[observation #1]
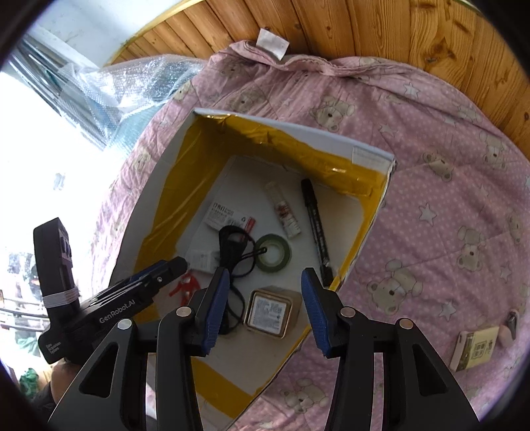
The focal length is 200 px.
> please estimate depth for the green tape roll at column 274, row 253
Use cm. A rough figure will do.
25
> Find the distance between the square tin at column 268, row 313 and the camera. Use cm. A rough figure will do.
19
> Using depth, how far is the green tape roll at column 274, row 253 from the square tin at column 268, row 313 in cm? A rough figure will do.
8
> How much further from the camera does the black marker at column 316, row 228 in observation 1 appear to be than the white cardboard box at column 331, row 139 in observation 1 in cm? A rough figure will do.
9
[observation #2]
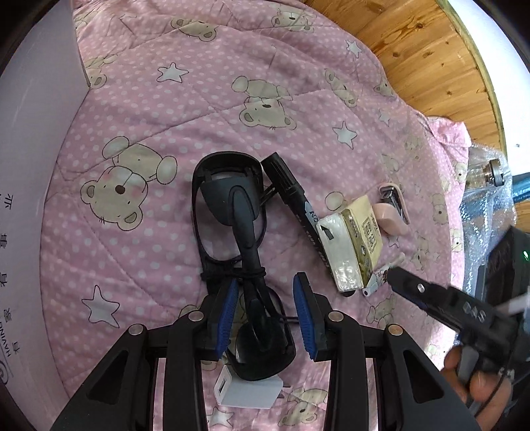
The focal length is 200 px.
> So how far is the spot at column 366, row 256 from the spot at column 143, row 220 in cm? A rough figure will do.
15
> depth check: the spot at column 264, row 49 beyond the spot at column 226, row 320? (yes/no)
Yes
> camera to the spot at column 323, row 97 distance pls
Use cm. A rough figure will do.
18
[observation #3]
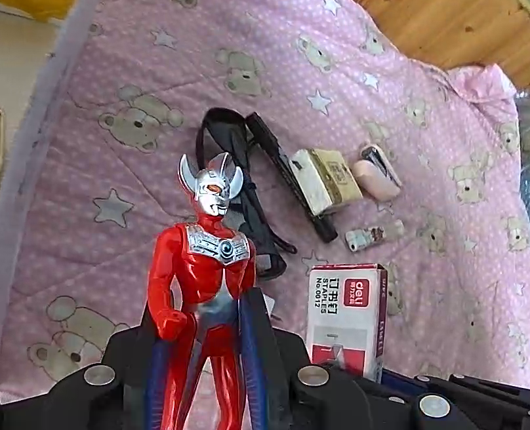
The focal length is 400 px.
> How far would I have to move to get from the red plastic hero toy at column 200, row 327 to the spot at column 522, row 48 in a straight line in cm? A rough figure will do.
69
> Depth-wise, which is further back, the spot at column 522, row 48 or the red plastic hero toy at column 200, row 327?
spot at column 522, row 48
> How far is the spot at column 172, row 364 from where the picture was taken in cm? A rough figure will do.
10
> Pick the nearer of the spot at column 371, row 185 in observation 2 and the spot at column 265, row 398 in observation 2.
spot at column 265, row 398 in observation 2
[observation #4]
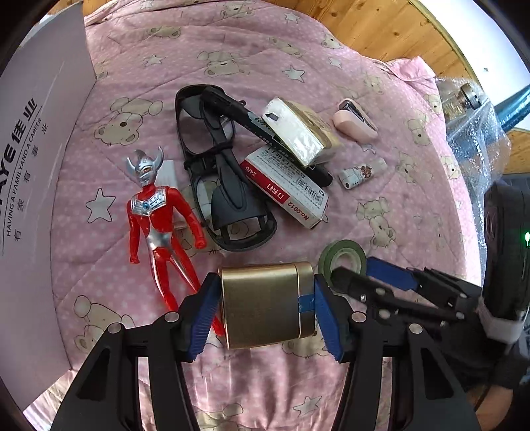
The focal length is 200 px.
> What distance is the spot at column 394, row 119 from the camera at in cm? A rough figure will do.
26
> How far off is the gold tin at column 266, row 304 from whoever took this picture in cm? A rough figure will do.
10
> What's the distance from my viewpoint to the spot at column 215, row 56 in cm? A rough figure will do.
18
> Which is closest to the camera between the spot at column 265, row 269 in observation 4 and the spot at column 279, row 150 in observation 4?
spot at column 265, row 269 in observation 4
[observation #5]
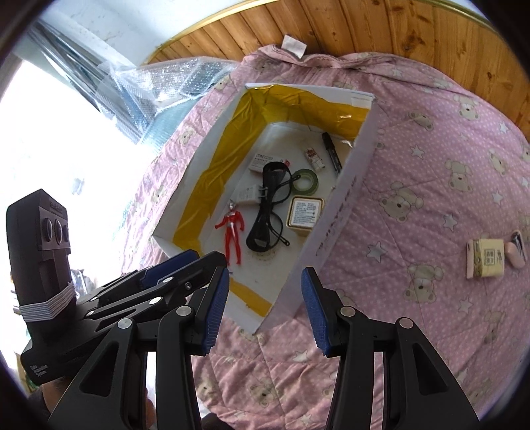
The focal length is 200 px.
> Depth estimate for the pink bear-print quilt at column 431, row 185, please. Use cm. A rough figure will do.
23
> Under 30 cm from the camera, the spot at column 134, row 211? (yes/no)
No
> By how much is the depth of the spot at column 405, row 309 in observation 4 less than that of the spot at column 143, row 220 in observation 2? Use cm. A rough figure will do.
2
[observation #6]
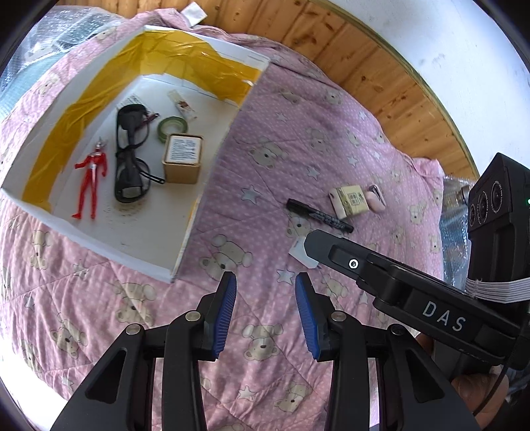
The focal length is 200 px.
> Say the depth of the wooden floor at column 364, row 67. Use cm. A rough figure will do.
33
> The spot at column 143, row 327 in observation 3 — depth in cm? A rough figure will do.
9
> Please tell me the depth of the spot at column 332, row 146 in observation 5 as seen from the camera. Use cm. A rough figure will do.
31
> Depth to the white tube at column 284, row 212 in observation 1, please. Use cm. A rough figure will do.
26
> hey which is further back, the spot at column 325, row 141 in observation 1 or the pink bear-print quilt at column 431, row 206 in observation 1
pink bear-print quilt at column 431, row 206 in observation 1
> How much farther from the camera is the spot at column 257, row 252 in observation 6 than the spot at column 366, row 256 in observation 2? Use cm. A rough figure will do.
15
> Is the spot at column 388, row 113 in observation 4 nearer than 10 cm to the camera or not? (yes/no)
No
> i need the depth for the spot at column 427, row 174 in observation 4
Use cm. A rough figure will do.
26
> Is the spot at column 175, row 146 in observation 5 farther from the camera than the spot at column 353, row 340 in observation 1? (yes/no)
Yes
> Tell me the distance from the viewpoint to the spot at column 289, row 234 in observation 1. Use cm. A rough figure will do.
25
